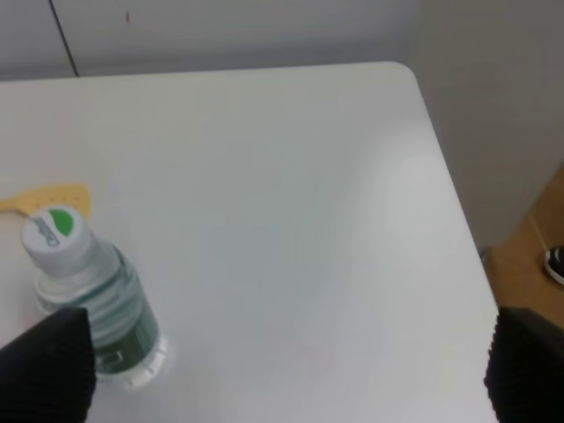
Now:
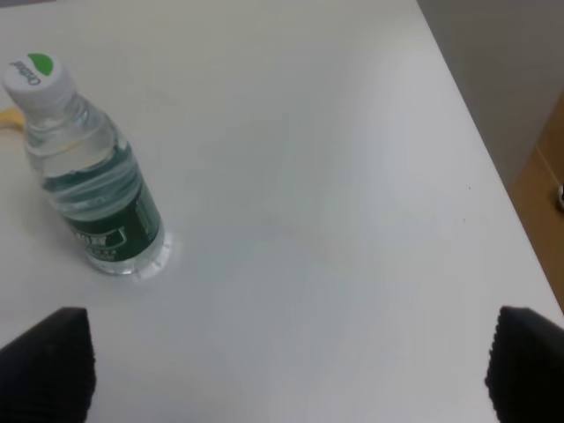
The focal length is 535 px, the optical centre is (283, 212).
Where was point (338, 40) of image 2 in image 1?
[346, 139]
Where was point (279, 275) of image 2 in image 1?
[270, 394]
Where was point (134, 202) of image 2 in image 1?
[135, 327]
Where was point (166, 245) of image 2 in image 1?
[160, 351]
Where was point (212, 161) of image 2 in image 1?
[213, 260]
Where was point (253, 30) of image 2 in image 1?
[264, 119]
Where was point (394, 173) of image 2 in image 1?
[390, 290]
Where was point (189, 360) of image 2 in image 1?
out of view
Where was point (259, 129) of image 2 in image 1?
[262, 228]
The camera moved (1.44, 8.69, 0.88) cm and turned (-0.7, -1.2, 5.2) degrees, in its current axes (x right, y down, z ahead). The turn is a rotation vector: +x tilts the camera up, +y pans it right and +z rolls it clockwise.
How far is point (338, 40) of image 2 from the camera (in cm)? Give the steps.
Same point in image 1: (346, 139)
Lens distortion: small
With the camera's turn undone = (346, 139) rotated by (0.7, 1.2, -5.2) degrees = (350, 126)
Shift in y = 126 - 40 = 86 px
Pixels from centre = 126 - 212 = -86 px
Depth = (focal length · move down - pixels from centre · move ahead) / shift = (535 · 8.69 - (-86) · 0.88) / 86 = (4649.15 - (-75.68)) / 86 = 4724.83 / 86 = 54.9 cm
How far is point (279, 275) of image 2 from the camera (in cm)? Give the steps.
Same point in image 1: (270, 394)
Lens distortion: small
With the camera's turn undone = (270, 394) rotated by (0.7, 1.2, -5.2) degrees = (297, 387)
Shift in y = 387 - 275 = 112 px
Pixels from centre = 387 - 212 = 175 px
Depth = (focal length · move down - pixels from centre · move ahead) / shift = (535 · 8.69 - 175 · 0.88) / 112 = (4649.15 - 154) / 112 = 4495.15 / 112 = 40.1 cm
